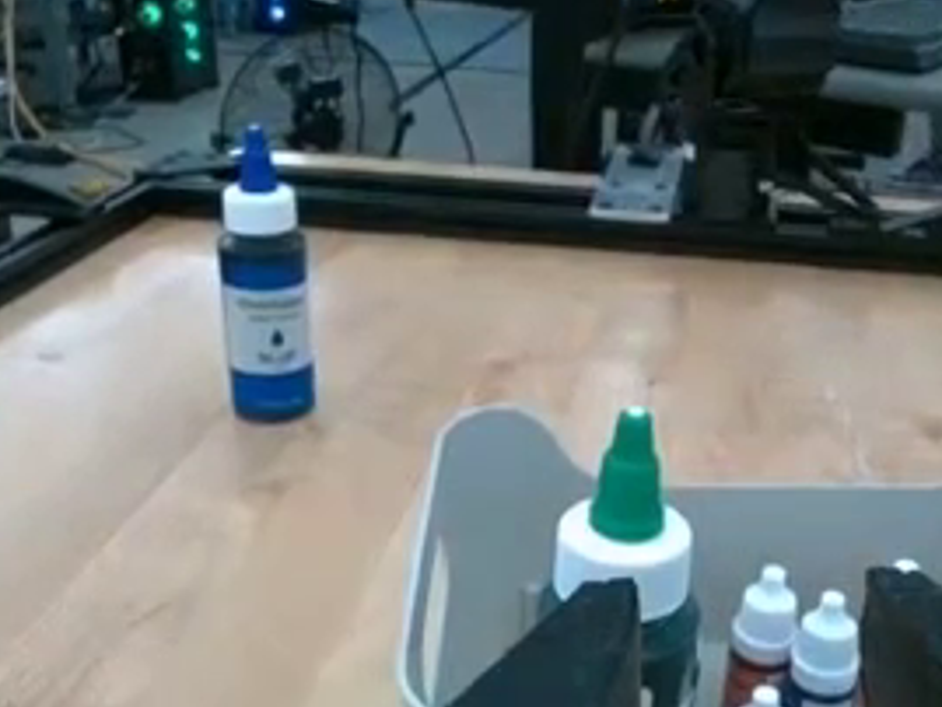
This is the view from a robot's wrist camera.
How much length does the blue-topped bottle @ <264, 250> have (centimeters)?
11 cm
